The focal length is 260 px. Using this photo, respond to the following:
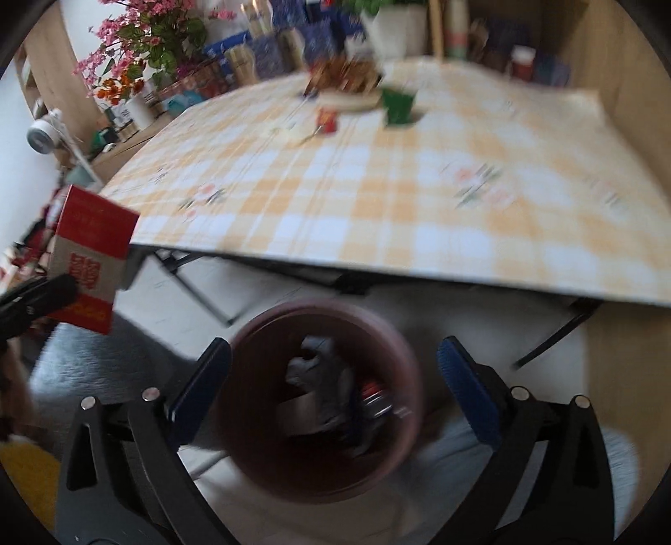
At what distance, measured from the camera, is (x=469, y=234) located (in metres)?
0.168

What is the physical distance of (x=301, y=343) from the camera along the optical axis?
0.398 m

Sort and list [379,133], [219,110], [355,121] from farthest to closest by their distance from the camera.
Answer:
[219,110] > [355,121] > [379,133]

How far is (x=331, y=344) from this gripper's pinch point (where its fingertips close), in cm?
28.4

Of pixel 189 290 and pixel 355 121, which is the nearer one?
pixel 355 121

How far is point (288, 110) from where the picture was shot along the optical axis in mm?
361

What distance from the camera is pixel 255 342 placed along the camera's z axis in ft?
1.121

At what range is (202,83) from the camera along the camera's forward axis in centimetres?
62.5

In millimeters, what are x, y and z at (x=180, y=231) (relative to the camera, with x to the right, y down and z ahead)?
(-160, -38, 230)

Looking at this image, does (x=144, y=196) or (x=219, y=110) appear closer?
(x=144, y=196)

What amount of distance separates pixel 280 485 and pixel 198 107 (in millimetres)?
887

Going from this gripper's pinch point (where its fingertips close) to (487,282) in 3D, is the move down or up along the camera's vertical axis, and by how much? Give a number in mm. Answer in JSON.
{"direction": "up", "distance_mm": 27}

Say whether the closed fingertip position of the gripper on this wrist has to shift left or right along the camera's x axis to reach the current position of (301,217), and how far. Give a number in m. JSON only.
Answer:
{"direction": "left", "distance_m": 0.029}

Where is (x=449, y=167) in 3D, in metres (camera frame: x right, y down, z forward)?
(0.107, -0.095, 0.213)

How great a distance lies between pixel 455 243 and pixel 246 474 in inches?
12.59

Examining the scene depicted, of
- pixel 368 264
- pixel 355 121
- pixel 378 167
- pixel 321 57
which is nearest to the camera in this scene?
pixel 368 264

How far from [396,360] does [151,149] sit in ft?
2.208

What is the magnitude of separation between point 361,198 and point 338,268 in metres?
0.068

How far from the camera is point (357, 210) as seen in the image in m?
0.199

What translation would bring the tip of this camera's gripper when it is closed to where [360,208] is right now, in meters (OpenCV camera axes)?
(0.018, -0.083, 0.070)

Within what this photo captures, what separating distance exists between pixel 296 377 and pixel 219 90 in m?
0.966

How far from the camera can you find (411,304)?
0.670 m

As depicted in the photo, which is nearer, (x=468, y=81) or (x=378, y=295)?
(x=468, y=81)

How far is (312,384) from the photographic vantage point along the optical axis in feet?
1.203

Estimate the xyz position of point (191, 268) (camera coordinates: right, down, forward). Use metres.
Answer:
(-0.561, 0.000, 0.891)

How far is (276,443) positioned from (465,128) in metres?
0.525

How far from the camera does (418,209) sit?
0.189 m
